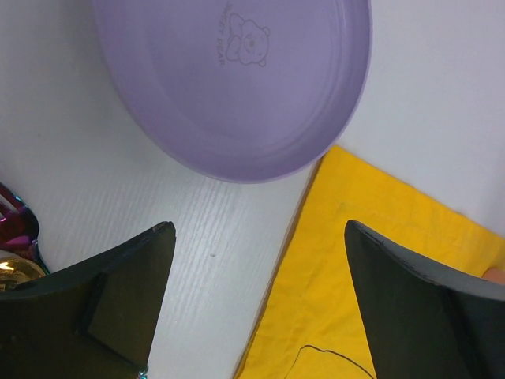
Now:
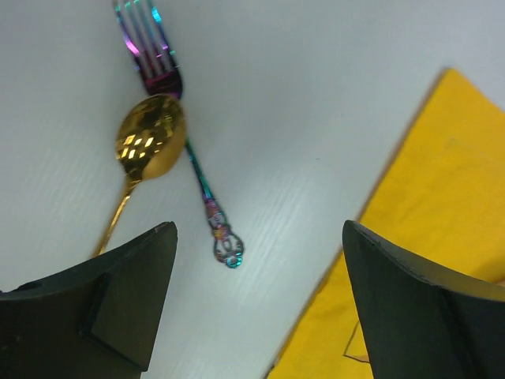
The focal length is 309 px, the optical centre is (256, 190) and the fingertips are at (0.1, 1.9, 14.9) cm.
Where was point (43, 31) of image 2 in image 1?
out of view
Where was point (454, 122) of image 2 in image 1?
[341, 190]
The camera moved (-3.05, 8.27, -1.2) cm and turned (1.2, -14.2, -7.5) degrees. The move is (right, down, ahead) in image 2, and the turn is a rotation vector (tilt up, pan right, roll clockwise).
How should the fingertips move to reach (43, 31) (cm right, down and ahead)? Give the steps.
Same point in image 1: out of view, so can't triangulate
Depth by eye: about 18.7 cm
Right of the camera: about -13.1 cm
Down from the camera: about -9.7 cm
From the fingertips = (right, down, depth) - fingertips = (-13.1, -9.7, 18.7) - (0.1, 1.9, 14.9) = (-13.2, -11.6, 3.8) cm
Between the fingers? no
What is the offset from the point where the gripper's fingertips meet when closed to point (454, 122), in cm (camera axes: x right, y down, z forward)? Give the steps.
Same point in image 1: (341, 190)
Lens distortion: small
With the camera's turn undone = (341, 190) rotated by (-1.2, 14.2, 7.5) degrees = (430, 215)
Parallax in y = 215 - 122 = 93 px
Pixels from centre = 215 - 190 = 25 px
Depth = (focal length * move down - pixels from centre * move ahead) / parallax = (309 * 8.27 - 25 * (-1.2)) / 93 = (2555.43 - (-30)) / 93 = 2585.43 / 93 = 27.8 cm
Right of the camera: about 18.0 cm
Down from the camera: about -6.1 cm
From the fingertips = (right, down, depth) - fingertips = (18.0, -6.1, 27.8) - (0.1, 1.9, 14.9) = (17.9, -8.0, 12.9) cm
Between the fingers? no
